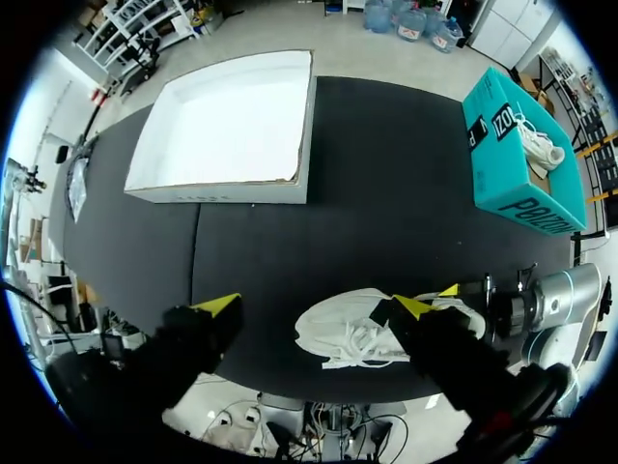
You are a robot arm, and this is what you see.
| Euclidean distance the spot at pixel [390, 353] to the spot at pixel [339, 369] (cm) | 13 |
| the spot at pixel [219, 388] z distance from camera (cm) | 103 |
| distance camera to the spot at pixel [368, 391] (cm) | 29 |
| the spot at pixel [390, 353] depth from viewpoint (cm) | 22 |
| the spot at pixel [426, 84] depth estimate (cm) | 34 |
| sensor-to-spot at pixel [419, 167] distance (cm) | 34 |
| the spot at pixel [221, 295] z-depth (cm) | 34 |
